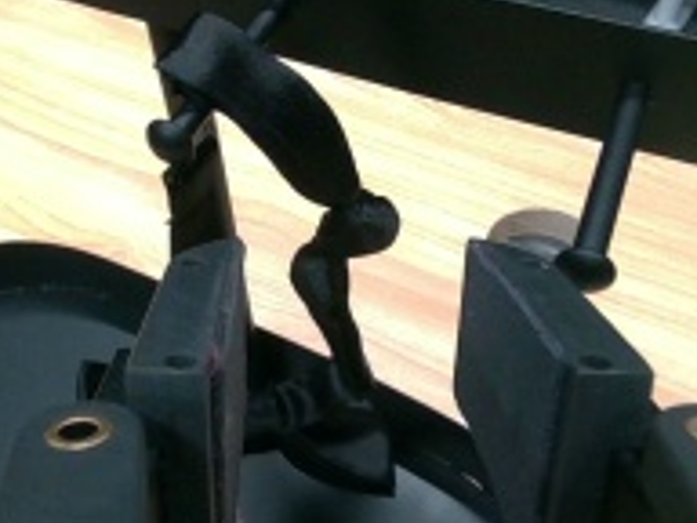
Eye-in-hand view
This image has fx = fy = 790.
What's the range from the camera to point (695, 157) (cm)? 14.2
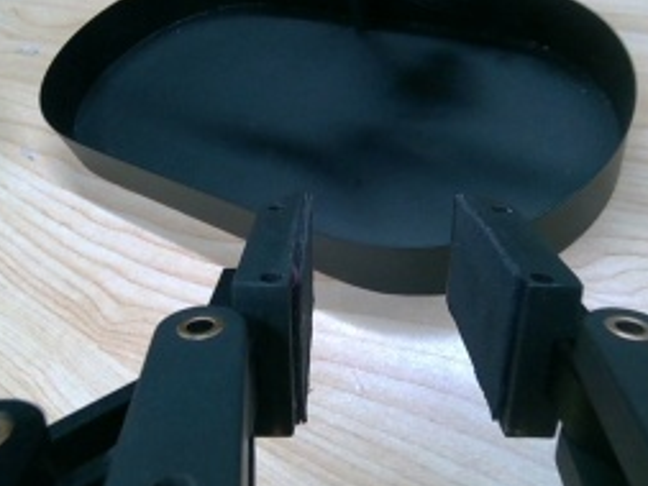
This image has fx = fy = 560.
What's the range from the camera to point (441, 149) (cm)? 23.0
